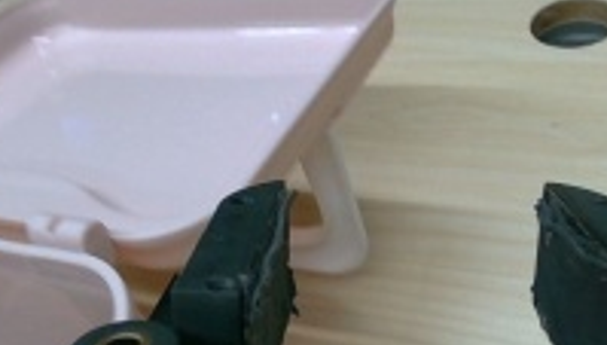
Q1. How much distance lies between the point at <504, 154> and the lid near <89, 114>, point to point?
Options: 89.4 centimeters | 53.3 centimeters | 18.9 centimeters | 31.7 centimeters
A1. 18.9 centimeters

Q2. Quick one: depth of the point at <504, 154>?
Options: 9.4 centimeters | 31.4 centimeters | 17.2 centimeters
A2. 31.4 centimeters

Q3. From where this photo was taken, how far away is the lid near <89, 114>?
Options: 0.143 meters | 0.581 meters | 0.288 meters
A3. 0.288 meters

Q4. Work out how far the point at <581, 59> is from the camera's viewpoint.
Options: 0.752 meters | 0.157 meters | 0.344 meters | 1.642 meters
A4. 0.344 meters

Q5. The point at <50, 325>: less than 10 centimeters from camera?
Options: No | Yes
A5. No

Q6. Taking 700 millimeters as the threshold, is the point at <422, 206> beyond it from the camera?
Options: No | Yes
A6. No

